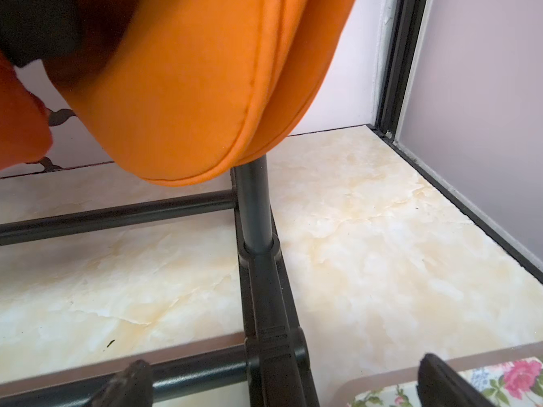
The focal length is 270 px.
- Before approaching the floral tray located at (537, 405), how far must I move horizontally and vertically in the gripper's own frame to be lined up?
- 14.8 centimetres to the right / 8.0 centimetres down
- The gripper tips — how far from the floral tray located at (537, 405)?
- 17.3 centimetres
